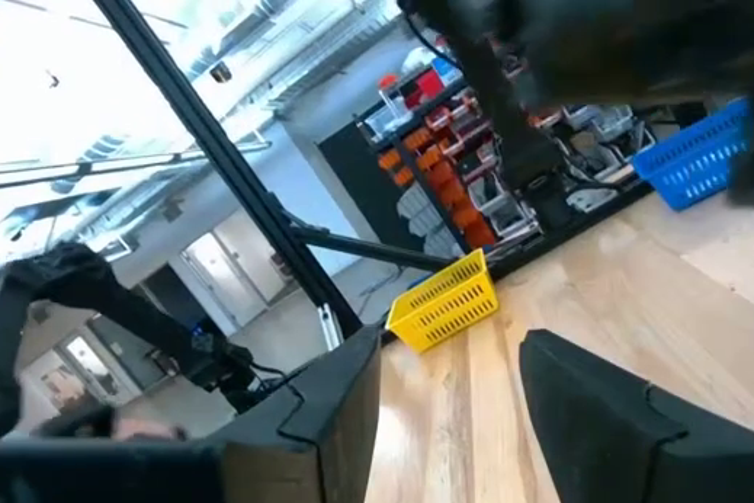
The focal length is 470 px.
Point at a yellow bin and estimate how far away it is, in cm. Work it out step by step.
Pixel: (451, 300)
Endpoints: (396, 334), (490, 277)
Span in pixels = √((490 - 396)² + (334 - 277)²) = 110 px
Real span ≈ 14.2 cm
Depth = focal length × real span / span in pixels = 470 × 14.2 / 110 = 60.7 cm
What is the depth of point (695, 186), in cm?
52.3
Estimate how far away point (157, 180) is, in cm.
432.6
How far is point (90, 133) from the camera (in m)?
3.609
